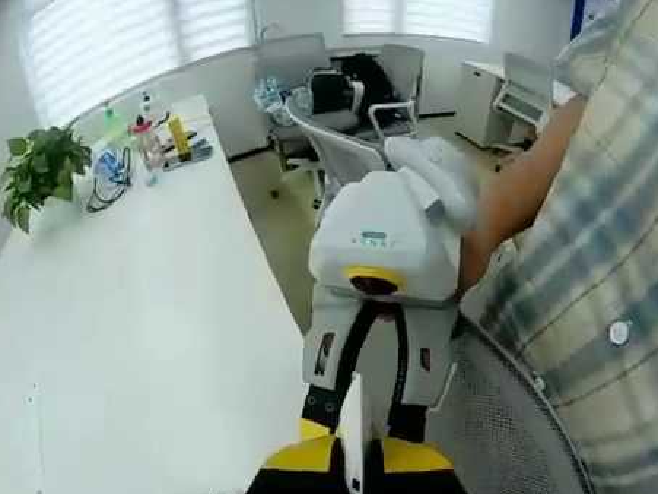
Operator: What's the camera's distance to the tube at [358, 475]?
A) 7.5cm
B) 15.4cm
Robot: A)
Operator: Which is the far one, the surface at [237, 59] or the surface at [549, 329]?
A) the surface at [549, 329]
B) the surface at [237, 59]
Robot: B)
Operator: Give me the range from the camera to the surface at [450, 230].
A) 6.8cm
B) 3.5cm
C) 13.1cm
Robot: C)
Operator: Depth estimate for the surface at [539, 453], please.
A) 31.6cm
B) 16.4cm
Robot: B)
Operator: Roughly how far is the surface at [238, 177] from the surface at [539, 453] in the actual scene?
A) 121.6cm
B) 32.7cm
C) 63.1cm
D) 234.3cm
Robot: D)
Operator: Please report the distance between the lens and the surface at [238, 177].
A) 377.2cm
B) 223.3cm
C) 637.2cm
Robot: B)
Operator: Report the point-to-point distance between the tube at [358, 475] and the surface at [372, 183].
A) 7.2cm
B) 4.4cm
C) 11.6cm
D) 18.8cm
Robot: C)
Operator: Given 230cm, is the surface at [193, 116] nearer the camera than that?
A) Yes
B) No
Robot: A)
